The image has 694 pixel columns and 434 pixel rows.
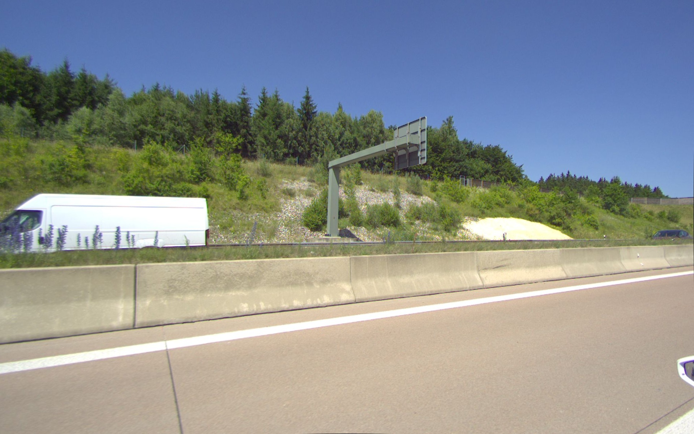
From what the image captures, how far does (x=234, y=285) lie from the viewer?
5.66 meters

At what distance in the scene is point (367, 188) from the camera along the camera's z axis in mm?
49388

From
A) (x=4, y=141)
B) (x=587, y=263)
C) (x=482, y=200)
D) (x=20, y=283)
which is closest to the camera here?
(x=20, y=283)

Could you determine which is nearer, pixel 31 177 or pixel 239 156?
pixel 31 177

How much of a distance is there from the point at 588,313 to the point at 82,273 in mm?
7526

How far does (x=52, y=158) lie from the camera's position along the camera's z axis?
1108 inches

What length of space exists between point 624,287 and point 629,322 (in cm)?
372

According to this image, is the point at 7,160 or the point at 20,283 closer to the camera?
the point at 20,283

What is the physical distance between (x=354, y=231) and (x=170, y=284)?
99.2 feet

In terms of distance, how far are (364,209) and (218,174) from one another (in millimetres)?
16450

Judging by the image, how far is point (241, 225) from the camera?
46.9 ft

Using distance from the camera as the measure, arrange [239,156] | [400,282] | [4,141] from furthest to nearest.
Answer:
[239,156]
[4,141]
[400,282]

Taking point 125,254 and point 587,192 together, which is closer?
point 125,254

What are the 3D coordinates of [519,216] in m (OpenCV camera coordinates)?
(26.02, -0.41, 54.45)

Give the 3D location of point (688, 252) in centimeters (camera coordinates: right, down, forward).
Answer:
(1445, 137, 1517)

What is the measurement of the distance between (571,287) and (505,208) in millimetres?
51031

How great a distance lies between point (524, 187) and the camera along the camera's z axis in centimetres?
6184

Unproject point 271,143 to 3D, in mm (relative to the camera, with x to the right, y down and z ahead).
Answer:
(-13681, -12804, 62122)

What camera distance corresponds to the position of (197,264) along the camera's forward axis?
5405mm

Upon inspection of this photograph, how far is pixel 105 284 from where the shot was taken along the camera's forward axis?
482 cm

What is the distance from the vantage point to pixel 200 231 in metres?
13.4

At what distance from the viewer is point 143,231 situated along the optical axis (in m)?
12.5

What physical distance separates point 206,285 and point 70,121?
5324 cm
